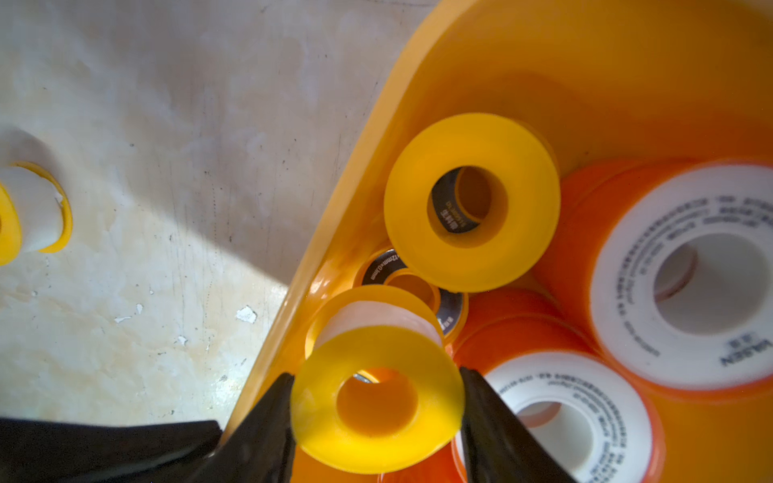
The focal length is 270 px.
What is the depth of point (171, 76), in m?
0.147
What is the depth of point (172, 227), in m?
0.167
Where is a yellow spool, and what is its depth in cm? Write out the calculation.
Position in the image: (368, 428)
Edge pixels: (290, 399), (464, 399)
Apparent span = 464 - 290 = 174 px
True span ~ 5.7 cm
Depth = focal length * true span / apparent span = 270 * 5.7 / 174 = 8.8 cm
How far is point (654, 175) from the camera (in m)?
0.084
